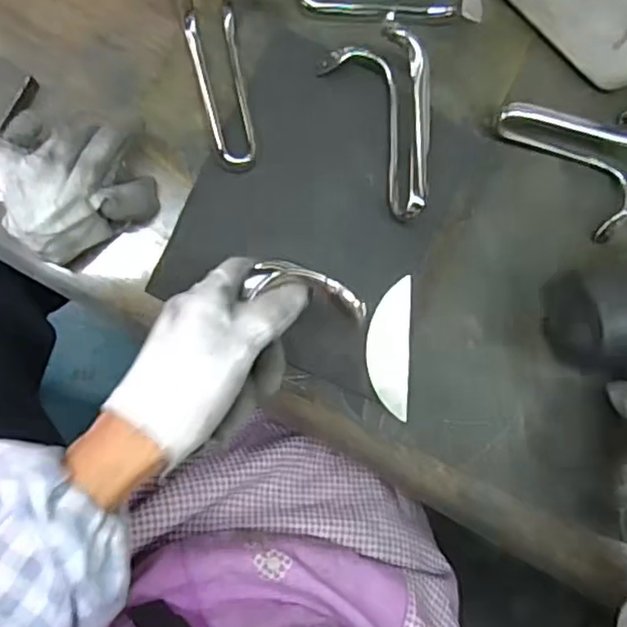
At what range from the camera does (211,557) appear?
42.3 centimetres

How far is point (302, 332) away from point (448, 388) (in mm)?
113

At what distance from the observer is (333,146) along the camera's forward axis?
1.493 ft

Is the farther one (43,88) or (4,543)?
(43,88)

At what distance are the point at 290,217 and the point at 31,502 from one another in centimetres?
25.1

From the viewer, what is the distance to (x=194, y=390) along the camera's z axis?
1.011ft

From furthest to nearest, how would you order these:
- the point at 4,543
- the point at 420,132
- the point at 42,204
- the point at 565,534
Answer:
1. the point at 565,534
2. the point at 420,132
3. the point at 42,204
4. the point at 4,543

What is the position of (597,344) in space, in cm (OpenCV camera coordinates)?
(18.1, 2.0, 41.6)

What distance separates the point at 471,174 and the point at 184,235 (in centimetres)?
21.0

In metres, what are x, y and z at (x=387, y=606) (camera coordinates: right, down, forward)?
(0.052, 0.208, 0.456)

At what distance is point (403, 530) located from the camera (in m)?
0.542

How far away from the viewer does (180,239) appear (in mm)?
444

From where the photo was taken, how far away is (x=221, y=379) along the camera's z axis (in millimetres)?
310

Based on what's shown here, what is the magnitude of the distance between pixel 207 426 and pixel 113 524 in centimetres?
6.5

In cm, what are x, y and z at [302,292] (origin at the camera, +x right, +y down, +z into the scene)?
(-0.6, -1.1, 34.0)

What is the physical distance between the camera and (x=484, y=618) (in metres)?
1.383

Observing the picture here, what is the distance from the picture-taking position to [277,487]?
0.522 metres

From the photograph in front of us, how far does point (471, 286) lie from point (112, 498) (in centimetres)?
28.9

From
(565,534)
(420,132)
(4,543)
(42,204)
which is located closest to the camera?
(4,543)

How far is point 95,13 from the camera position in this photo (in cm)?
44.9

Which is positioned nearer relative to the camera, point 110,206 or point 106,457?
point 106,457

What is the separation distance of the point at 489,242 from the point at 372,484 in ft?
0.739

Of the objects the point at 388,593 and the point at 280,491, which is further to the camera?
the point at 280,491
